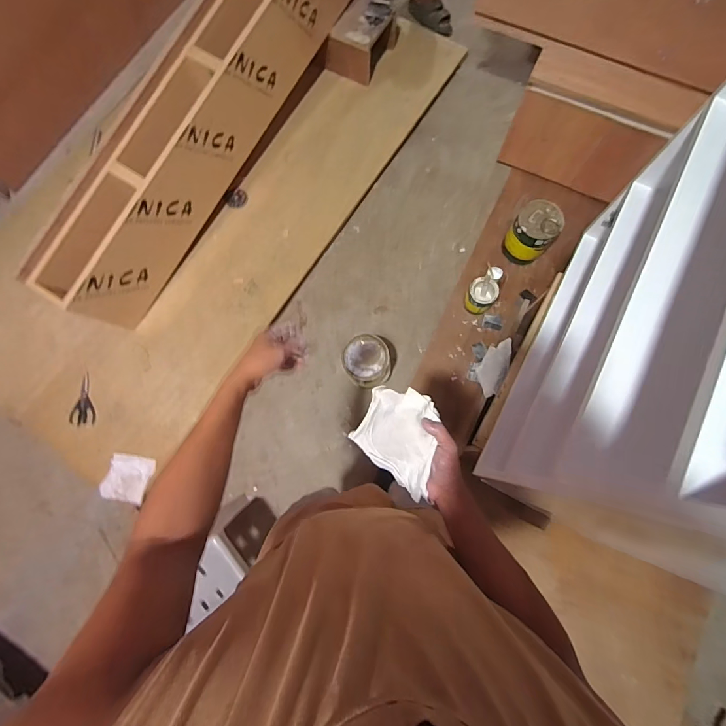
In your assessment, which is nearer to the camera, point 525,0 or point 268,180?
point 525,0

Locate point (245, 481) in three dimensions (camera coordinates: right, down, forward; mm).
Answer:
(-454, 456, 1496)

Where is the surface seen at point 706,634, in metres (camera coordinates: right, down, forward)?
(1.111, 0.878, 1.254)

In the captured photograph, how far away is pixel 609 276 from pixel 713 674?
1413mm

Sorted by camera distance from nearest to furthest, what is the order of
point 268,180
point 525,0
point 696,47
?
point 696,47, point 525,0, point 268,180

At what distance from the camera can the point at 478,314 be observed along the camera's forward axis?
1539 millimetres

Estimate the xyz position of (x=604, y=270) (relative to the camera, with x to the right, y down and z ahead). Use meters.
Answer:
(0.470, -0.180, 0.753)

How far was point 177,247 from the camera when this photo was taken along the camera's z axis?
150.7cm

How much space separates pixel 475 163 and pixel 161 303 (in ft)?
4.81

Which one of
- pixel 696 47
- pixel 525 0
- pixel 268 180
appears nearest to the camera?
pixel 696 47

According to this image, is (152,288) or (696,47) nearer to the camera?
(696,47)

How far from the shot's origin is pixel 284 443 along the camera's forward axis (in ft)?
4.86

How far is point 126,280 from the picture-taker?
53.77 inches

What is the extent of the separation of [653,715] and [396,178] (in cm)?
212.7

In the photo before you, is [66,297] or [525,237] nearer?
[66,297]

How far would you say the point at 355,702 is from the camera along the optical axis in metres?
0.22

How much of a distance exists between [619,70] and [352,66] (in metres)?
1.06

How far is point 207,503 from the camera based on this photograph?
1.490 feet

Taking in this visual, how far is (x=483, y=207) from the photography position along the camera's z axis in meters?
1.67

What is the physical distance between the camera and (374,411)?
641mm

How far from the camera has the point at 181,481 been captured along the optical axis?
43.4 cm

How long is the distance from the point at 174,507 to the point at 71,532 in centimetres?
142.9

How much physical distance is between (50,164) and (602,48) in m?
2.25
